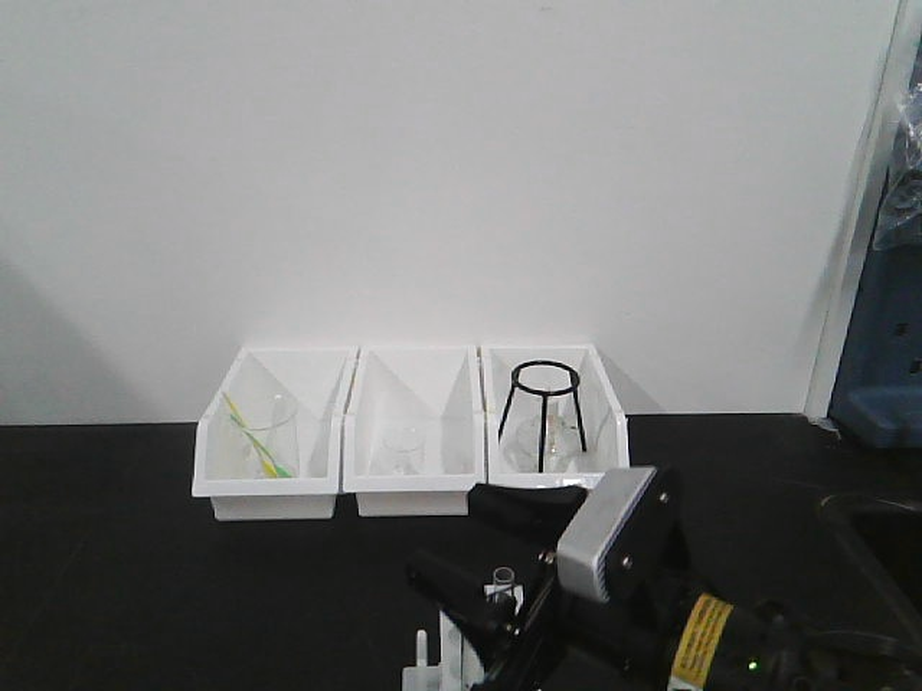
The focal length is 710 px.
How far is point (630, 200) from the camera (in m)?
0.878
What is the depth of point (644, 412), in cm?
99.6
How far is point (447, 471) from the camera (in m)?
0.888
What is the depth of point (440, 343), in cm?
94.7
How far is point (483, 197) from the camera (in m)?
0.871
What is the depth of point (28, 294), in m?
0.900
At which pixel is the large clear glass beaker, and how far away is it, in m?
(270, 428), 0.960 m
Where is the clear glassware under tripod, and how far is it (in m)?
(519, 445), 0.919 m
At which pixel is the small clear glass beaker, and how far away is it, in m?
(408, 444), 0.920 m
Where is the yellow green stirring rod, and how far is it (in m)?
(272, 467), 0.861 m
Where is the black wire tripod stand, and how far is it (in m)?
(546, 379), 0.957 m
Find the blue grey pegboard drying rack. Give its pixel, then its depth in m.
(878, 387), 0.954 m
